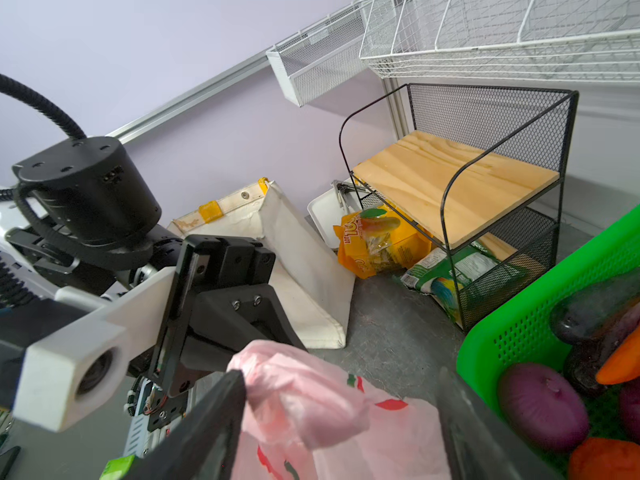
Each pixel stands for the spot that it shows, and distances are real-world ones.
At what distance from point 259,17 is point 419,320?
690 mm

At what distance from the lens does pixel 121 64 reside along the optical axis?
585 millimetres

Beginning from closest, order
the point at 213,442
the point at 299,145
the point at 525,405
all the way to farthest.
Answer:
the point at 213,442
the point at 525,405
the point at 299,145

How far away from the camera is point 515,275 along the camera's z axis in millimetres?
371

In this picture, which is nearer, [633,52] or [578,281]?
[633,52]

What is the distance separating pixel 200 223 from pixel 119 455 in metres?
0.404

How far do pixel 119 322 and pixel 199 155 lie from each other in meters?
0.635

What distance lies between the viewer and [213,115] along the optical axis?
2.198ft

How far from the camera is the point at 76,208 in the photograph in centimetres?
18.5

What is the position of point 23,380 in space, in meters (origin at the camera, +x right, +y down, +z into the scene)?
(-0.111, 0.049, 0.113)

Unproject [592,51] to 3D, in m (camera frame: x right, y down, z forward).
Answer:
(0.210, -0.136, 0.187)

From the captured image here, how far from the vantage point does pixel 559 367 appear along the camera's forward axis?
0.311 meters

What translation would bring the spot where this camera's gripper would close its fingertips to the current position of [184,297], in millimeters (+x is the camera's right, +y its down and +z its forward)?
(-96, -12, 93)

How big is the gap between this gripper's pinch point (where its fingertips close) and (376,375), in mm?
341

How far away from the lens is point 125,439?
531 millimetres

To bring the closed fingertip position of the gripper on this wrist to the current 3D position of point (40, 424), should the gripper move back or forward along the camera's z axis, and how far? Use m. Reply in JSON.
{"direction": "forward", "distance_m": 0.021}

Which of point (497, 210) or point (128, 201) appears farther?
point (497, 210)

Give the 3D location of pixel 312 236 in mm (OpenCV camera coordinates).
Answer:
(-11, -7, 477)

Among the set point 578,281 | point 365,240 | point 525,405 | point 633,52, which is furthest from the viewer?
point 365,240

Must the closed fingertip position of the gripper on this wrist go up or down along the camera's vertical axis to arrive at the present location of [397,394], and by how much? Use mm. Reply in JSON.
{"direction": "down", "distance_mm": 150}

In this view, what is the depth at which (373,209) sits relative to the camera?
1.746ft

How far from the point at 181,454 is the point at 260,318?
143mm

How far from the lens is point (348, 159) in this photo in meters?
0.824

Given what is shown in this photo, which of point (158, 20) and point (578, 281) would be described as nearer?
point (578, 281)

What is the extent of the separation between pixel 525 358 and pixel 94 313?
395mm

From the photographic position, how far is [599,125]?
34.2cm

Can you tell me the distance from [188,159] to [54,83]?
260 mm
